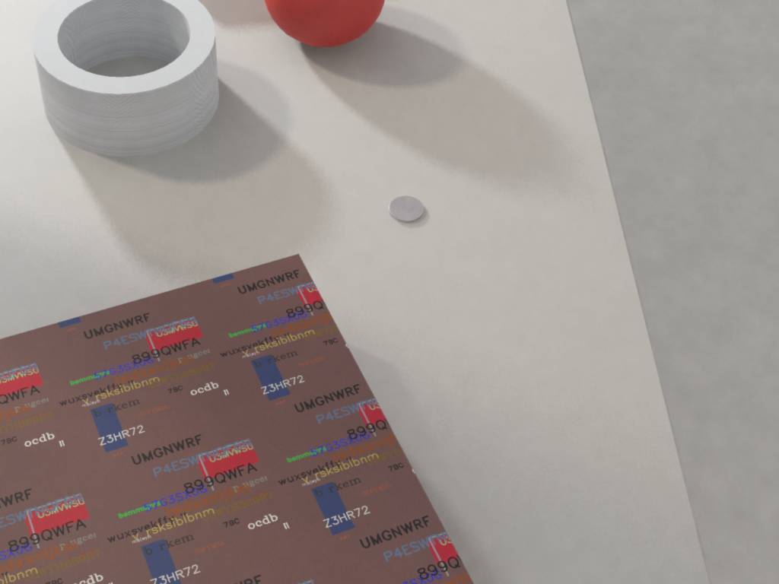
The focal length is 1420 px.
Checking the spot at (370, 503) against the coin located at (406, 209), the farther from the camera turns out to be the coin located at (406, 209).
The camera is separated from the spot at (701, 272) by 1.91 m.
From where the picture was taken, the spot at (682, 42) is about 2.23 m away.
The spot at (466, 41) has a depth from the camera of 0.91 m.
For the spot at (203, 467) versus the spot at (732, 161), closer to the camera is the spot at (203, 467).
The spot at (697, 99) is at a depth of 2.14 m.
